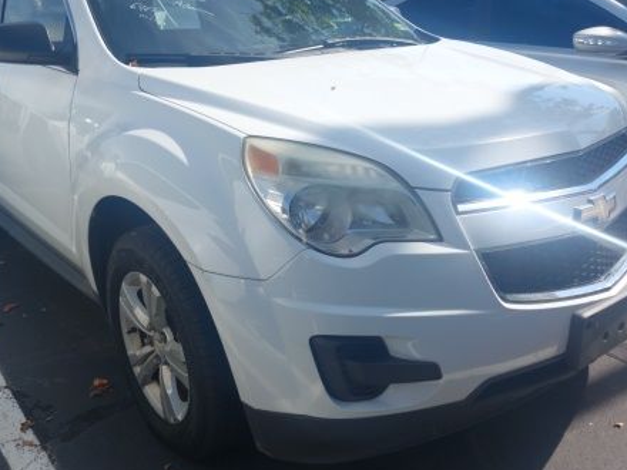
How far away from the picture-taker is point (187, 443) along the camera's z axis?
2.59m

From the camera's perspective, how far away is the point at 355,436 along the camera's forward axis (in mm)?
2108

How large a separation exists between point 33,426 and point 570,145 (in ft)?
7.32

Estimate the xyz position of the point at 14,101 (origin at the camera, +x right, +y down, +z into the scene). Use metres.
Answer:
(-1.34, -0.60, 3.41)

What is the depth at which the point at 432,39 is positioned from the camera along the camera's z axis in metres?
3.58

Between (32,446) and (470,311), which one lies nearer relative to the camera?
(470,311)

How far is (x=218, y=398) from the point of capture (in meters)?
2.36

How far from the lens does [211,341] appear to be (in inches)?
90.5

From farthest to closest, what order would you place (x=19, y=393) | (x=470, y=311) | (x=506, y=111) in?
(x=19, y=393) → (x=506, y=111) → (x=470, y=311)

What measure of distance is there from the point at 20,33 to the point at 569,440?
8.44ft

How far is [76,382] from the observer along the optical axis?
3.29 m

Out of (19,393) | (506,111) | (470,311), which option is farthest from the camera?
(19,393)

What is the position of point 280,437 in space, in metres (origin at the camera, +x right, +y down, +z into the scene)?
(-0.10, 0.58, 2.18)

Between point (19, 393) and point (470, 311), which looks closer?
point (470, 311)

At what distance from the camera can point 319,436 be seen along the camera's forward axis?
6.95 ft

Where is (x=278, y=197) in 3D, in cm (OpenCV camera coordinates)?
(-10, -10, 209)

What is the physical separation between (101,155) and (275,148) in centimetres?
82

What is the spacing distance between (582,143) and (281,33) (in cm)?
135

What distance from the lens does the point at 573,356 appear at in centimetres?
223

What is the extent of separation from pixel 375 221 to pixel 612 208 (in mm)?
869

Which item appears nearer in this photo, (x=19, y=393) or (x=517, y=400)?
(x=517, y=400)

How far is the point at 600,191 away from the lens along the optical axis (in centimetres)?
239

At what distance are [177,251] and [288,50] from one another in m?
1.08
